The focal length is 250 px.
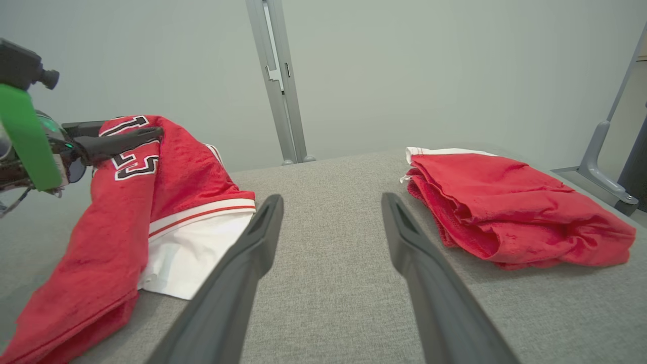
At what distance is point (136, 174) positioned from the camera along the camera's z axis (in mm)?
245

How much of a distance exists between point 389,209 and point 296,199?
244mm

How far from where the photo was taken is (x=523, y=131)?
2.469ft

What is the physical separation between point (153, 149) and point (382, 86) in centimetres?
57.0

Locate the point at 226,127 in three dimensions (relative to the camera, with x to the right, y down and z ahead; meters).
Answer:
(-0.266, -0.151, 0.694)

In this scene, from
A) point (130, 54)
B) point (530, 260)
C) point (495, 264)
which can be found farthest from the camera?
point (130, 54)

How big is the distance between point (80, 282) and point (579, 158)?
4.080 feet

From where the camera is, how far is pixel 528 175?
0.923 ft

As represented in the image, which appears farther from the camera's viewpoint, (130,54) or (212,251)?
(130,54)

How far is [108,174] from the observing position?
0.236 m

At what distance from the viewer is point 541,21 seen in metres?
0.603

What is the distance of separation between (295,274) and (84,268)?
6.66 inches

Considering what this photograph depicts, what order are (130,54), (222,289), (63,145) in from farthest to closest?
1. (130,54)
2. (63,145)
3. (222,289)

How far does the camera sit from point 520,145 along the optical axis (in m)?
0.777

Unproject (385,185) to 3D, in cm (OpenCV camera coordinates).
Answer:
(8.5, 0.6, 33.9)

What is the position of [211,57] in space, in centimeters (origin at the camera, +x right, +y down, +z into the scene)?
(-27.3, -30.5, 60.7)

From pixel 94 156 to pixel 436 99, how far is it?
2.419 feet

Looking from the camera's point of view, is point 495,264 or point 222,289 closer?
point 222,289

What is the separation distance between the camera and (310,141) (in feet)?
2.425

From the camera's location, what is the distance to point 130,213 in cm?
22.1

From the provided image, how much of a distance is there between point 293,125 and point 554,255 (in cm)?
62.5

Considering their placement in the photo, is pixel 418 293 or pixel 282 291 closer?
pixel 418 293

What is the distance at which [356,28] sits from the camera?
0.599 meters
